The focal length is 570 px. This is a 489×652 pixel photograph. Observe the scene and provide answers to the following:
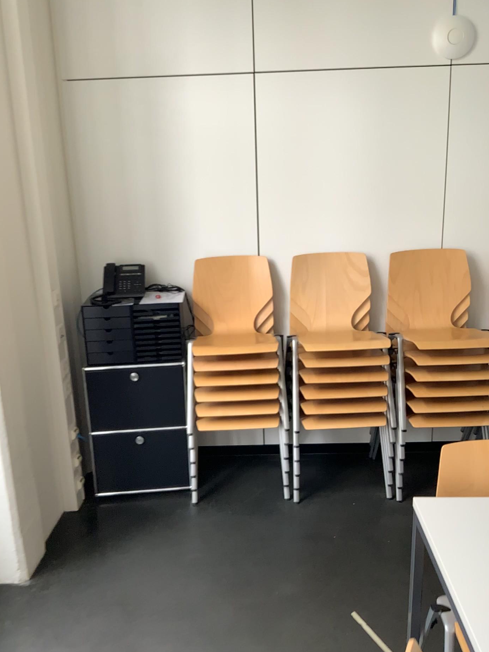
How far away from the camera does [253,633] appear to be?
2073 millimetres

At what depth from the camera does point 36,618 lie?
219cm

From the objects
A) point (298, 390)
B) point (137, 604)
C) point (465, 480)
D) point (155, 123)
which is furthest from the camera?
point (155, 123)

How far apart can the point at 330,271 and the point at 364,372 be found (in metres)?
0.60

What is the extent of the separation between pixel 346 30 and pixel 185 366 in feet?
6.15

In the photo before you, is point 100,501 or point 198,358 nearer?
point 198,358

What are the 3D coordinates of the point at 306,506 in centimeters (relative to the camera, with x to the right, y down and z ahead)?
(31, 91, 285)

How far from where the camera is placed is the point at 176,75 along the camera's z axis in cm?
289

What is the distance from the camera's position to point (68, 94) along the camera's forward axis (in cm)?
292

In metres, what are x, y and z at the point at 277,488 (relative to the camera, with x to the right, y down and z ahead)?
(0.18, 0.87, 3.04)

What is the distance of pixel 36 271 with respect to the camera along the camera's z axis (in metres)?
2.56

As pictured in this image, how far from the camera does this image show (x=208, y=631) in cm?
209

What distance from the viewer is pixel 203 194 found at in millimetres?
3036

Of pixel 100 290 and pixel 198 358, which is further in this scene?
pixel 100 290

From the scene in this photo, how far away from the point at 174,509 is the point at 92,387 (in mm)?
743

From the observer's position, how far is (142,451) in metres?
2.96

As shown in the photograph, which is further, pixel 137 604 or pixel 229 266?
pixel 229 266

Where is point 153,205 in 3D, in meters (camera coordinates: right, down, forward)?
(-0.49, -0.65, 3.05)

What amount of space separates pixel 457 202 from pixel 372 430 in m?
1.29

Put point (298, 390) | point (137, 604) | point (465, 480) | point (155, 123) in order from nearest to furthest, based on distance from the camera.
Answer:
point (465, 480) < point (137, 604) < point (298, 390) < point (155, 123)

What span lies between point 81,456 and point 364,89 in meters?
2.51

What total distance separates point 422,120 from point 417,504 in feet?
6.96

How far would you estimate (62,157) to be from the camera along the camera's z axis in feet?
9.80
